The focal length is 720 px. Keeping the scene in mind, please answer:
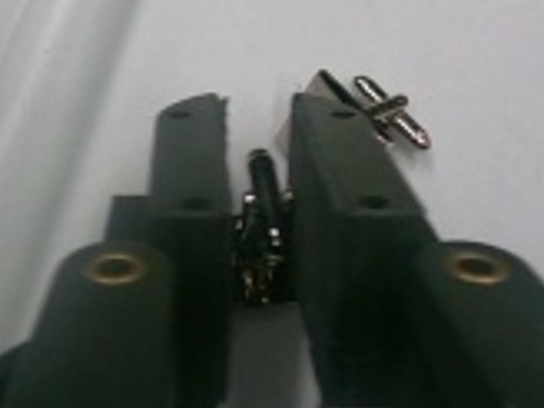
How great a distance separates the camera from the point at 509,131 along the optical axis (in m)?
0.132

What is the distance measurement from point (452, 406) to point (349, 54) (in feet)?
0.271

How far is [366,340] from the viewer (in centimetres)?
8.1

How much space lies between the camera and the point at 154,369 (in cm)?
6.0

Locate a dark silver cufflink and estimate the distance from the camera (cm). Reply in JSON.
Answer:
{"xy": [260, 227], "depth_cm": 10.0}

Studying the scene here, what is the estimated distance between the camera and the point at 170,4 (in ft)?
0.437

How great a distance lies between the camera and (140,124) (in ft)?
0.397

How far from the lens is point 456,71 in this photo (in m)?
0.136

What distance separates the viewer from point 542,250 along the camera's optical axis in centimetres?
12.2

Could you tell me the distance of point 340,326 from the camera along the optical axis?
8.1cm

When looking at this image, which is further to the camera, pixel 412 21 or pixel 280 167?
pixel 412 21

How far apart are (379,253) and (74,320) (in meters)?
0.033

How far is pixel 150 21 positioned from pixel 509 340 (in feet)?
0.299

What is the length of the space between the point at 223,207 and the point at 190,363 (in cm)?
1.8

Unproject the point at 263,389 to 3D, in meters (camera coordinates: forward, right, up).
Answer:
(0.105, -0.001, -0.027)

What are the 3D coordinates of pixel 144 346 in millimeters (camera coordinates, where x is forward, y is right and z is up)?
(62, -11, -12)

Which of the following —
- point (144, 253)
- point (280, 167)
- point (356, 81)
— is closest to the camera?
point (144, 253)

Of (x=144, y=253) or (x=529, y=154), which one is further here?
(x=529, y=154)
